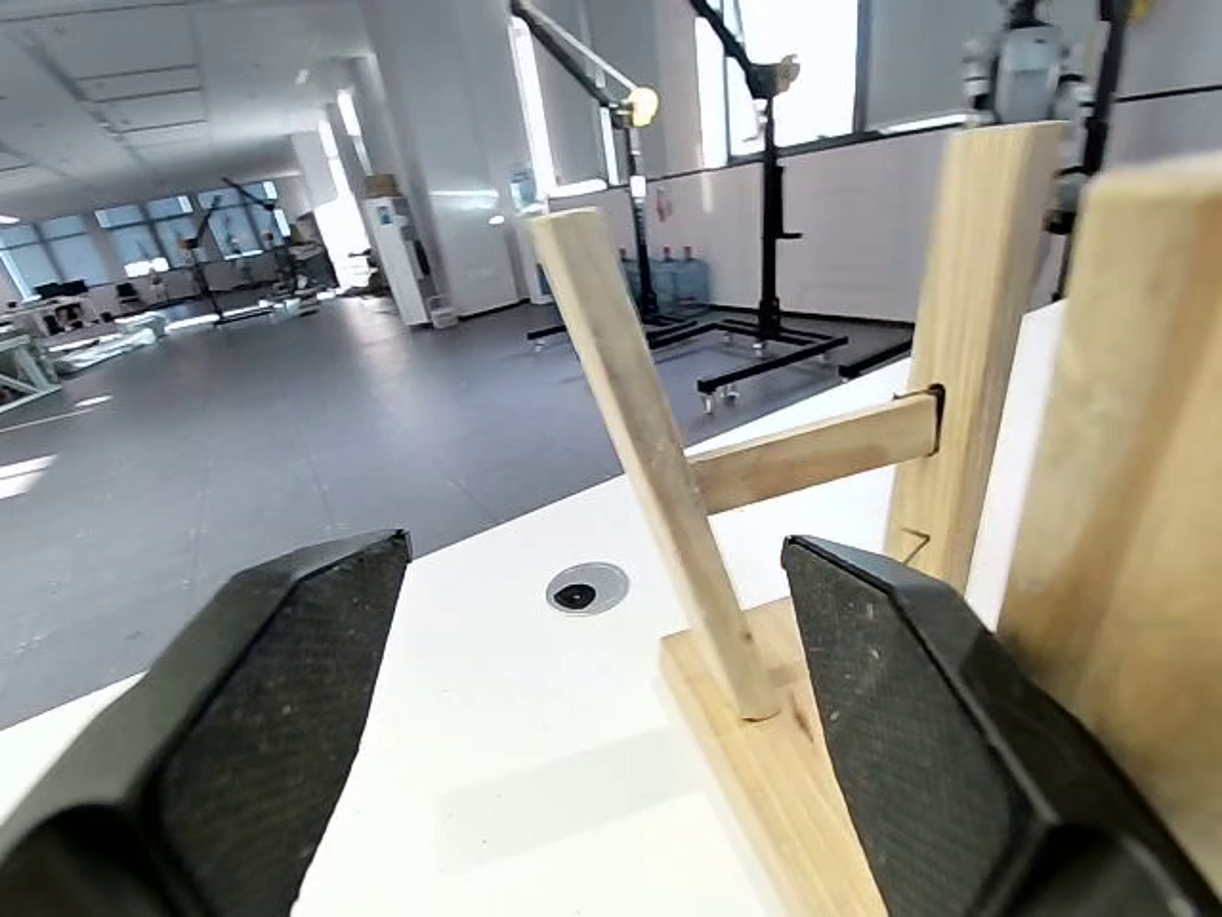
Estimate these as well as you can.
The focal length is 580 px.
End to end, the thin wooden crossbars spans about 9.1 centimetres.
